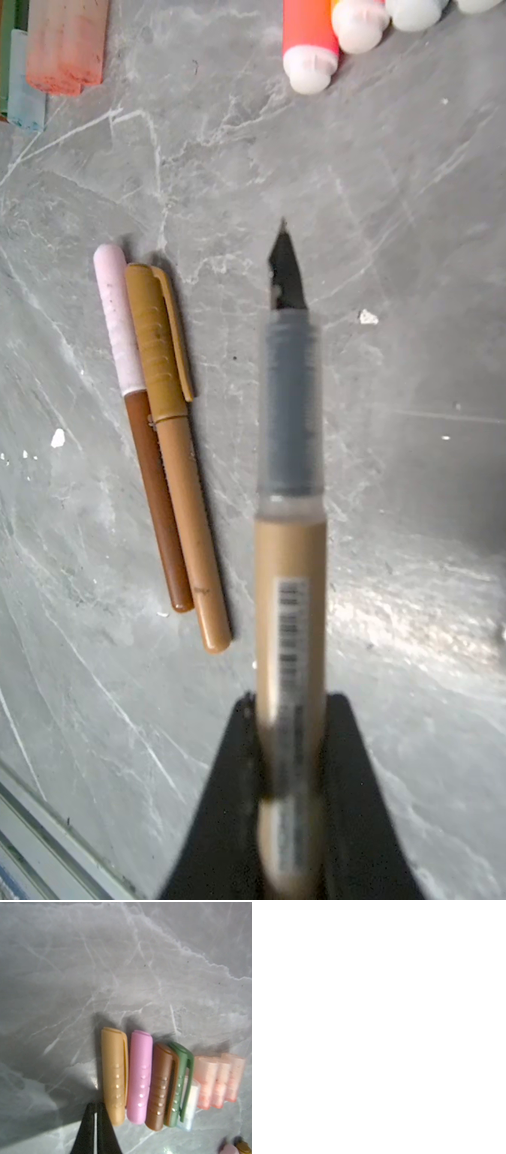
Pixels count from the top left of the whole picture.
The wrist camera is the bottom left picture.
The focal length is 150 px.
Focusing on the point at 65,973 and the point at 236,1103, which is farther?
the point at 236,1103

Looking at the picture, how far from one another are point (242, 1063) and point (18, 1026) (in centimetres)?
16.9

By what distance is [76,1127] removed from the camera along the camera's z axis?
9.2 centimetres

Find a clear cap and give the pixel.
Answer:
(191, 1104)

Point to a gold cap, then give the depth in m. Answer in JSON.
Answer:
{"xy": [114, 1075], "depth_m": 0.085}

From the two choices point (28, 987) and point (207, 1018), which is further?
point (207, 1018)

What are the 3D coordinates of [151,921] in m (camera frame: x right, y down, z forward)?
(0.014, -0.058, 0.090)

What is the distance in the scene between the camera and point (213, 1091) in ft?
0.431

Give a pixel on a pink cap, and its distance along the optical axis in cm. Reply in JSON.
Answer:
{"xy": [139, 1077], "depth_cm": 9.2}

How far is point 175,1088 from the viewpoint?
4.09 inches

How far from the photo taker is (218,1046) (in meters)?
0.144

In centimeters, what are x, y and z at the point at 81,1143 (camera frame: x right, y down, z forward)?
(-1.9, 4.6, 6.0)

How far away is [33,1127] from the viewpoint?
78 millimetres

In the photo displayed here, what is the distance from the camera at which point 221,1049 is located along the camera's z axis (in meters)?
0.146

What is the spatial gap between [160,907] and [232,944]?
67 mm

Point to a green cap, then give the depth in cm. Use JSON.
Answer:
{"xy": [180, 1054], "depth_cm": 10.1}

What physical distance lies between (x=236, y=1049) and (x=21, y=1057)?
17.8 centimetres

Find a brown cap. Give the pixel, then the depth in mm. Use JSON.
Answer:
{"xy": [160, 1081], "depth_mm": 99}

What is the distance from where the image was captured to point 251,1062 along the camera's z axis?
174 millimetres

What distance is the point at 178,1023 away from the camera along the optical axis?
11.6cm

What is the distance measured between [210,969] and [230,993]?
0.099ft

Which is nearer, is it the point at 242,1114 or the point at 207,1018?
the point at 207,1018
